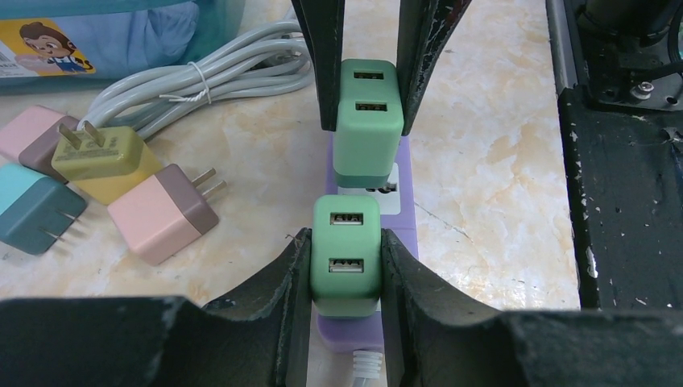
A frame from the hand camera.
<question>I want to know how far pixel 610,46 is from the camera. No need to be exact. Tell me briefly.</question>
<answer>The estimated depth of pixel 610,46 from the camera is 277 mm.</answer>
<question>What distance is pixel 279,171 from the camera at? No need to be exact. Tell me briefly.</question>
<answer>Along the camera's viewing axis, pixel 279,171 is 233 mm out.</answer>
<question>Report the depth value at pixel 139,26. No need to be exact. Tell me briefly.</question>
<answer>From the lens, pixel 139,26 is about 252 mm away.</answer>
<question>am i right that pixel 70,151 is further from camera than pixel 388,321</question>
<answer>Yes</answer>
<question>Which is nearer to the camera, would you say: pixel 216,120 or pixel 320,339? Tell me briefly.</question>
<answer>Of pixel 216,120 and pixel 320,339, nearest the camera position is pixel 320,339.</answer>
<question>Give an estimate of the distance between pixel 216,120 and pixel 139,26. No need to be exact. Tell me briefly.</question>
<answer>Taking depth into account, pixel 216,120 and pixel 139,26 are 88 mm apart.</answer>
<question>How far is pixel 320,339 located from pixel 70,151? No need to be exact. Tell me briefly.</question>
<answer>A straight line from pixel 320,339 to pixel 70,151 would be 170 mm long.</answer>
